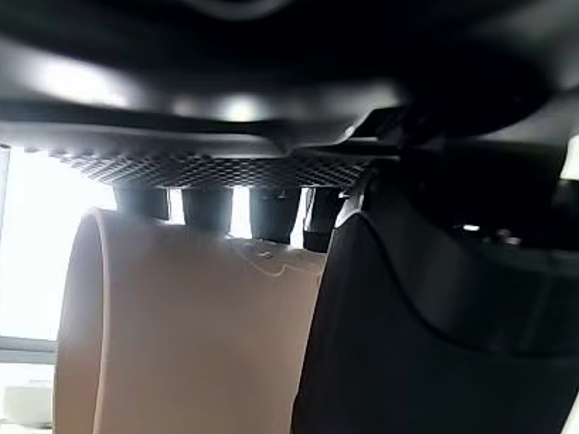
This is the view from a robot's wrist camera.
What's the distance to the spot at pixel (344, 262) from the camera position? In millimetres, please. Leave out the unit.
71
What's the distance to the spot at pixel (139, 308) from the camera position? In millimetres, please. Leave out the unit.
87
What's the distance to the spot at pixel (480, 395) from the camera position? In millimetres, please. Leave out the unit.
62
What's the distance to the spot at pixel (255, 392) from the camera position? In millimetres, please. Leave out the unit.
96
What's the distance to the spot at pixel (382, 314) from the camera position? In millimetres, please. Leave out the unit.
65
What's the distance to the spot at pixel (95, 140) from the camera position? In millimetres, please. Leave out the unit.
60
